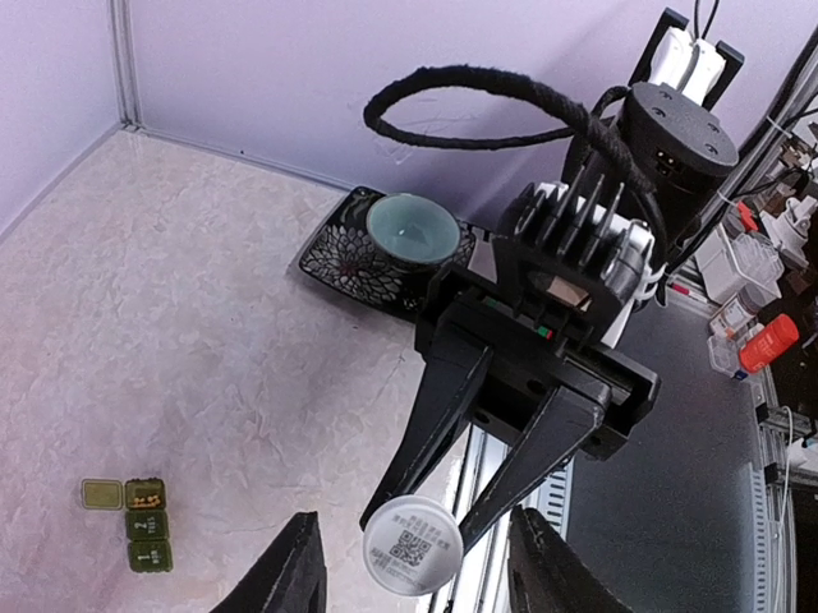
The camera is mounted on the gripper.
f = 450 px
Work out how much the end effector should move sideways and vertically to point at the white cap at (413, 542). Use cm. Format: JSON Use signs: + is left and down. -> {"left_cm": 0.0, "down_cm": 1.2}
